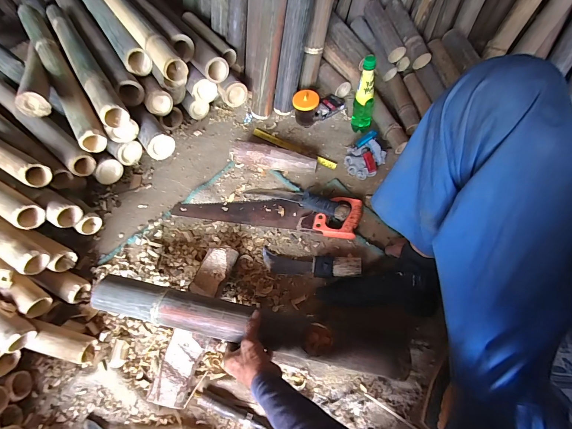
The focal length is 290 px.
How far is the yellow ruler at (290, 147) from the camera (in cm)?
89.1
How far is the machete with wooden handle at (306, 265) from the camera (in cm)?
68.8
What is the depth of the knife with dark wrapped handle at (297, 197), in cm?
77.9
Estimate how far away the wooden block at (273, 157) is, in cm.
83.6
